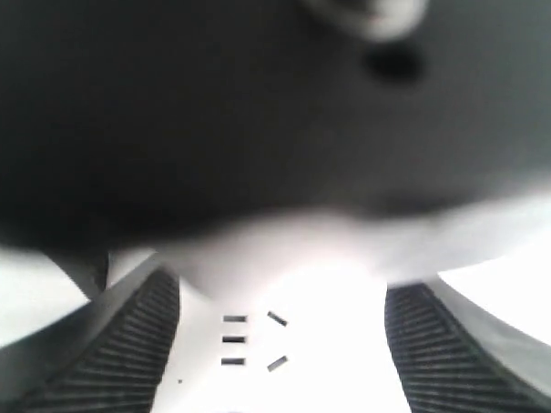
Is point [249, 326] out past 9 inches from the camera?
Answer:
No.
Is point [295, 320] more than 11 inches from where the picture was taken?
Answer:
No.
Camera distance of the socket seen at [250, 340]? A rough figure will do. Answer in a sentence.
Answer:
Relative to the camera, the socket seen at [250, 340] sits at a depth of 6 inches.
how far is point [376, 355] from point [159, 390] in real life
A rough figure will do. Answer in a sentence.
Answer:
distance from point [159, 390] to point [376, 355] is roughly 4 inches
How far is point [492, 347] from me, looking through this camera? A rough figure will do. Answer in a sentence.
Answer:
In this image, the depth of point [492, 347] is roughly 3 inches.
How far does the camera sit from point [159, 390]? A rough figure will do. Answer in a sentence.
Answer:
The image puts point [159, 390] at a depth of 5 inches.
